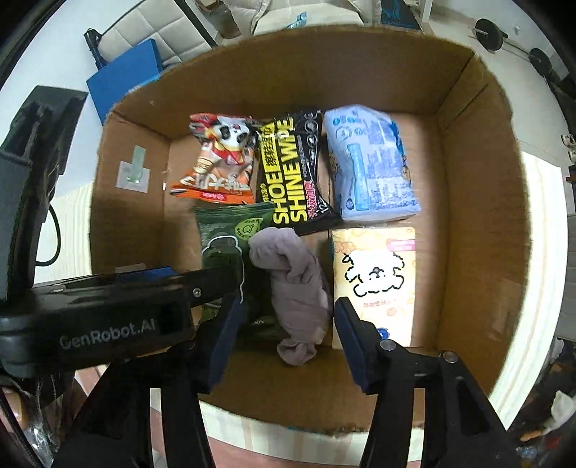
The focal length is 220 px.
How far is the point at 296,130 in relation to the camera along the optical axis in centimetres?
18.4

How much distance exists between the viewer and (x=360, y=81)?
14.4 cm

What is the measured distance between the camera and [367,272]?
0.150 meters

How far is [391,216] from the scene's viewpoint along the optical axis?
0.507ft

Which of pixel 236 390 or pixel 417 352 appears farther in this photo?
pixel 417 352

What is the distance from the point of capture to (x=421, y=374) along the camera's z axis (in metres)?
0.061

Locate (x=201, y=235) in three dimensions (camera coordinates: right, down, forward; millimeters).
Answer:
(-79, -8, 197)

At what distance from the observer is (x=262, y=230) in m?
0.179

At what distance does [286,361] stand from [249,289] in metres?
0.072

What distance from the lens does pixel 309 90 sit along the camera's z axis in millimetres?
165

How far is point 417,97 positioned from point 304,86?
0.107 meters

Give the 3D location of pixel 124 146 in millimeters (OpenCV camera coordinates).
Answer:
(-181, -110, 182)

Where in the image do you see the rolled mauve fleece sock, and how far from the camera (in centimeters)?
(295, 284), 17.4 centimeters

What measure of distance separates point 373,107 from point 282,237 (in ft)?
0.522

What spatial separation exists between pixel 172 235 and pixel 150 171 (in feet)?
0.287

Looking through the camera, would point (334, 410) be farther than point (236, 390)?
No

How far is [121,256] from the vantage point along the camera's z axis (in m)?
0.196

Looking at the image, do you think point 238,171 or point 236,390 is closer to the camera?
point 236,390

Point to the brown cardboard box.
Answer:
[478,216]
